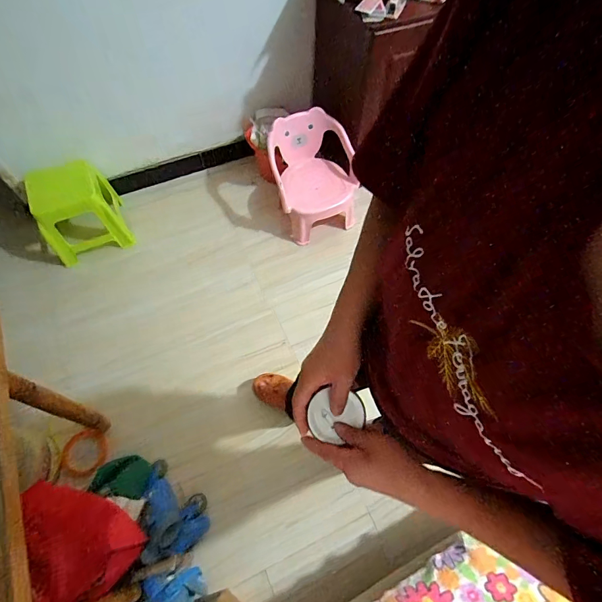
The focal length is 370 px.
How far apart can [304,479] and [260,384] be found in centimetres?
34.3

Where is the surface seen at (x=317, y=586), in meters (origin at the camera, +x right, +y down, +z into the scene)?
(0.047, 0.835, 1.093)

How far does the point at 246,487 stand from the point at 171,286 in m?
0.83

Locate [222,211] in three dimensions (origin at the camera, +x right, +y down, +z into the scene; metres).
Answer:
(-0.361, -0.416, 1.729)

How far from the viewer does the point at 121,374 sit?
1.33 metres

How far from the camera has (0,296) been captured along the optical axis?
4.628ft

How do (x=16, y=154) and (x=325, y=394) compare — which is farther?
(x=16, y=154)

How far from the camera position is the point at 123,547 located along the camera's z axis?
97.9 centimetres

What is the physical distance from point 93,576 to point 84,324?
834 millimetres

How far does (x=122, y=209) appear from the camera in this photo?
1692mm

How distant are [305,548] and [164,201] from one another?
4.945ft

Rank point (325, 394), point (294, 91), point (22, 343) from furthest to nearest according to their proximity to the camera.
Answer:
point (294, 91) > point (22, 343) > point (325, 394)

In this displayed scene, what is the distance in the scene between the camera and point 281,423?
4.315 feet

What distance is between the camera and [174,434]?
127.9 cm

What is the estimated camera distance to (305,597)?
3.523 feet

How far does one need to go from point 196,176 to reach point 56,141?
0.59 metres

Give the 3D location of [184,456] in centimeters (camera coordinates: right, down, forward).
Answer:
(-38.7, 51.7, 124.6)

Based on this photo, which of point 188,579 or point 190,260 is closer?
point 188,579

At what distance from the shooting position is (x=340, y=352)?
1.448 feet

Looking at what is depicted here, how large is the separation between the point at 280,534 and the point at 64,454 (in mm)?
730

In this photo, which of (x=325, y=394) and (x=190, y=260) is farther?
(x=190, y=260)

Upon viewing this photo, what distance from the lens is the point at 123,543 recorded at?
3.242ft

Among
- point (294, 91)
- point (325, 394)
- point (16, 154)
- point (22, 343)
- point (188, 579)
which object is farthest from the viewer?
point (294, 91)
